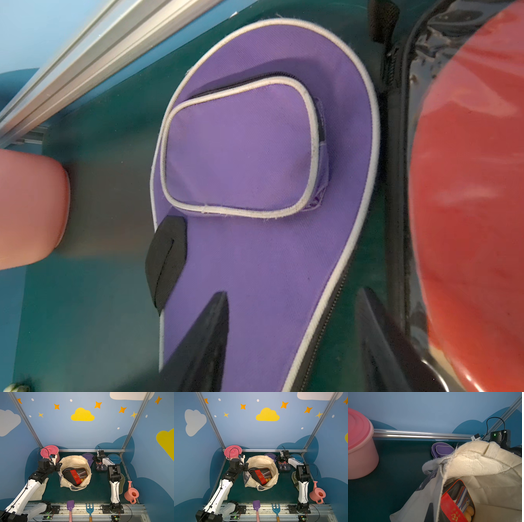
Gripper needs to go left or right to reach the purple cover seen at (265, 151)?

left

